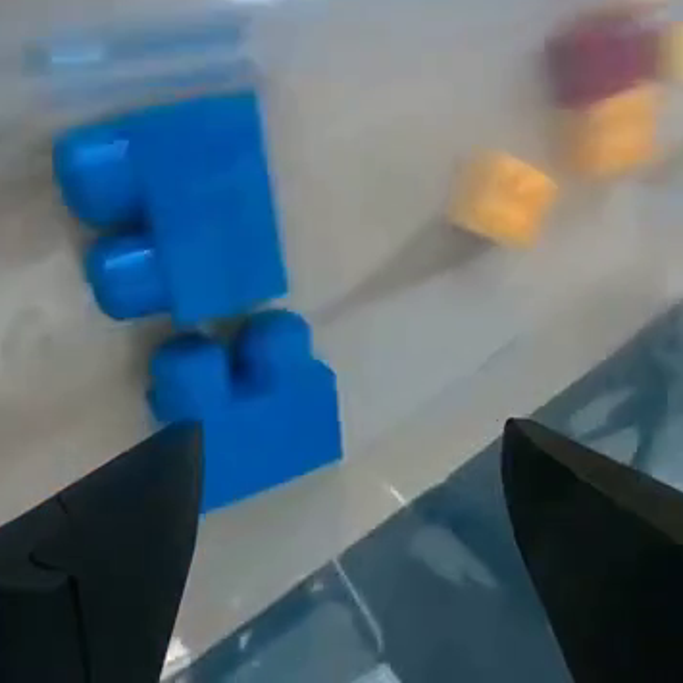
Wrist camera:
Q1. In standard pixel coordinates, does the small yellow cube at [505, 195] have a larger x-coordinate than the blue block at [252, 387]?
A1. yes

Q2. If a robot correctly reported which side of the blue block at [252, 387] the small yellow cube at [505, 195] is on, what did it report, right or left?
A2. right

